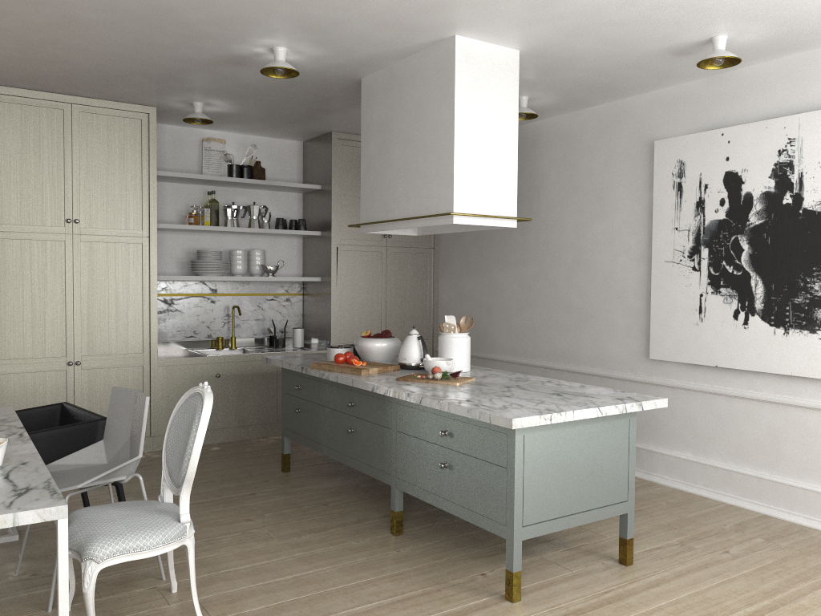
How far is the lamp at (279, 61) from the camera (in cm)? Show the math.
Opposite edges: (260, 72), (298, 72)
True span ≈ 19.4 cm
Span in the image = 298 − 260 = 38 px
Focal length ≈ 710 px
Depth = focal length × true span ÷ span in the image = 710 × 19.4 ÷ 38 = 362.5 cm
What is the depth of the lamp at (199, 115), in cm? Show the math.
Opposite edges: (183, 121), (213, 121)
True span ≈ 20.2 cm
Span in the image = 213 − 183 = 30 px
Depth = focal length × true span ÷ span in the image = 710 × 20.2 ÷ 30 = 478.1 cm
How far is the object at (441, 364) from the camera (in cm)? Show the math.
Opposite edges: (423, 364), (454, 363)
True span ≈ 15.9 cm
Span in the image = √((454 − 423)² + (364 − 363)²) = 31 px
Depth = focal length × true span ÷ span in the image = 710 × 15.9 ÷ 31 = 364.2 cm
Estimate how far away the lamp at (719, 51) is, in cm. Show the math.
Opposite edges: (698, 62), (740, 62)
True span ≈ 20.3 cm
Span in the image = 740 − 698 = 42 px
Depth = focal length × true span ÷ span in the image = 710 × 20.3 ÷ 42 = 343.2 cm
